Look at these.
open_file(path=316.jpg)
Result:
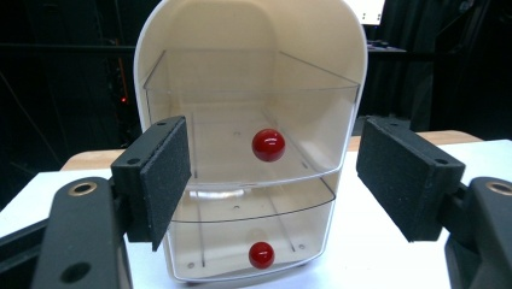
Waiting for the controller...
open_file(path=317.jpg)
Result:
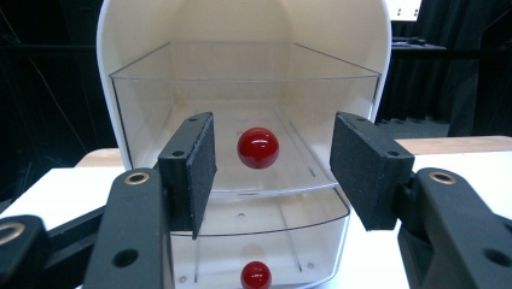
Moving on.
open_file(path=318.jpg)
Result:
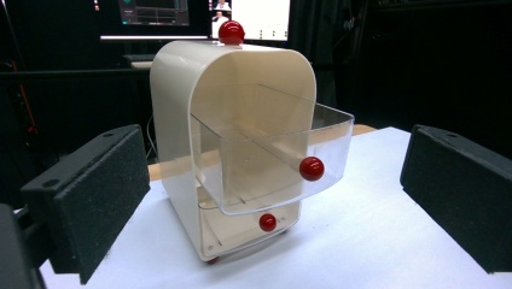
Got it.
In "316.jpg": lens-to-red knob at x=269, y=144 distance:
13.1 centimeters
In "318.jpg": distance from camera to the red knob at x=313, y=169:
17.8 centimeters
